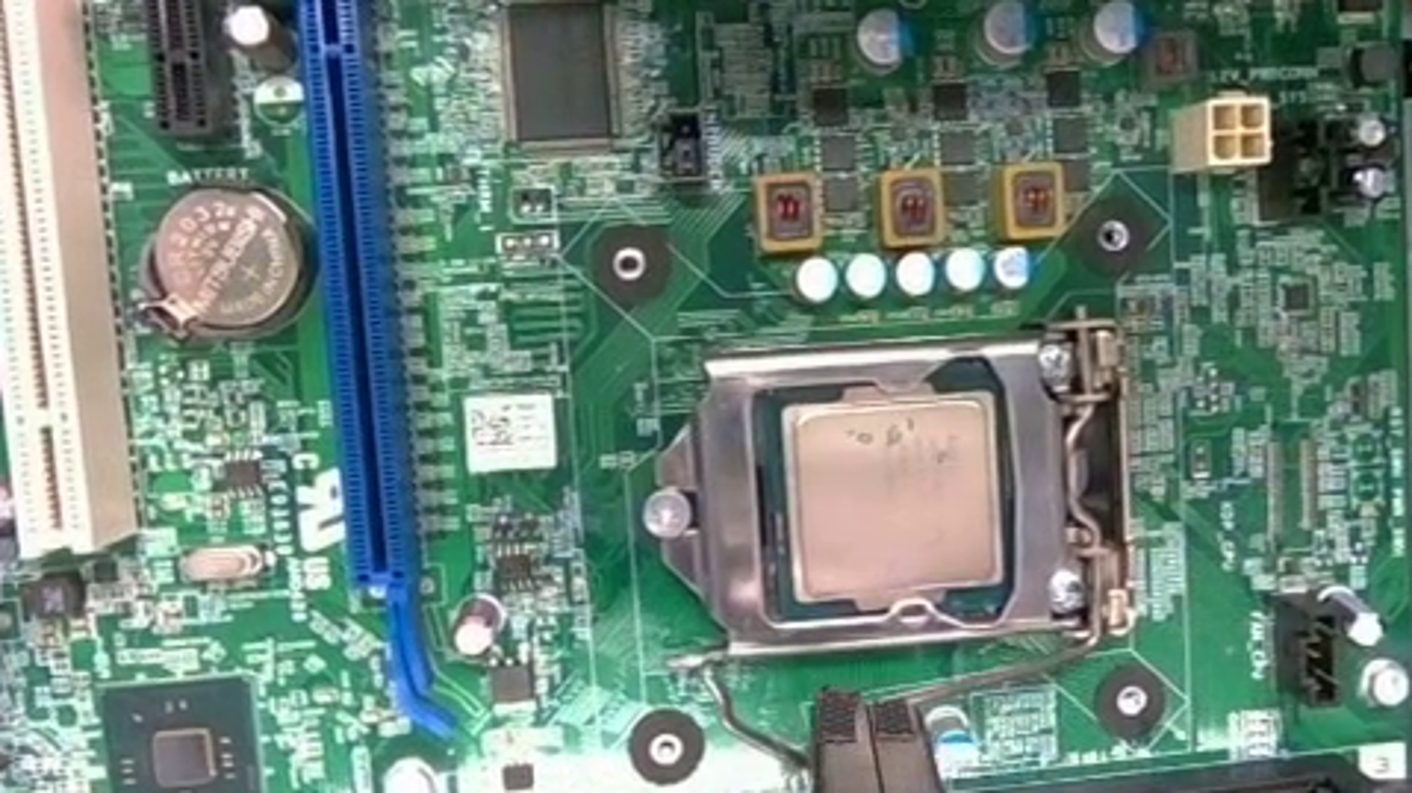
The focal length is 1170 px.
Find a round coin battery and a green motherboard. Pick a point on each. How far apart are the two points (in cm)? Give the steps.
Round coin battery: at (216, 260), depth ~ 16.5 cm
Green motherboard: at (614, 623), depth ~ 18.0 cm
Gap in the image plane ~ 7.7 cm
Depth gap = 18.0 - 16.5 = 1.5 cm
Distance = sqrt(gap in the image plane**2 + depth gap**2) = sqrt(7.7**2 + 1.5**2) = 7.8 cm
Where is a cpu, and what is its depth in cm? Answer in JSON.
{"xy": [888, 493], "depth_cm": 17.7}
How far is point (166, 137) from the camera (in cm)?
16.7
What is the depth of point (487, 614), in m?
0.176
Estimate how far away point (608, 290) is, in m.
0.177
